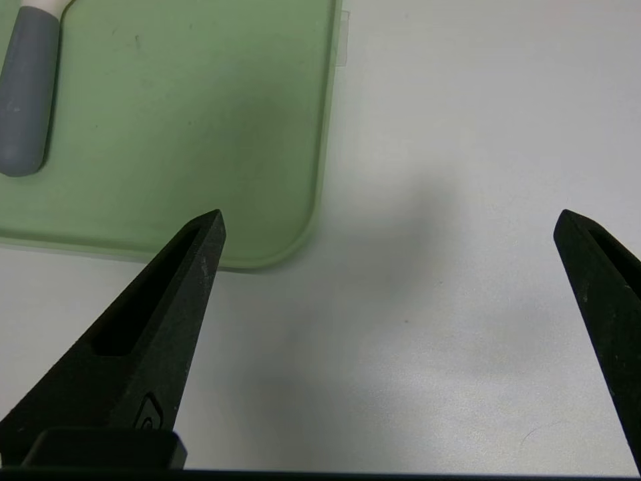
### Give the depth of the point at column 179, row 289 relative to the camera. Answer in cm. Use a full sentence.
The point at column 179, row 289 has a depth from the camera of 8.8 centimetres.

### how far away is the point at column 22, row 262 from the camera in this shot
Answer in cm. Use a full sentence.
Measured from the camera, the point at column 22, row 262 is 23.7 centimetres away.

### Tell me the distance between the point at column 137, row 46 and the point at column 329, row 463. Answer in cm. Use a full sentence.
The straight-line distance between the point at column 137, row 46 and the point at column 329, row 463 is 23.8 centimetres.

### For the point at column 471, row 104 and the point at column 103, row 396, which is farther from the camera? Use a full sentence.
Between the point at column 471, row 104 and the point at column 103, row 396, the greater distance from the camera belongs to the point at column 471, row 104.

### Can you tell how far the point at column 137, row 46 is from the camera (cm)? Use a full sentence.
The point at column 137, row 46 appears at a camera distance of 23.8 centimetres.

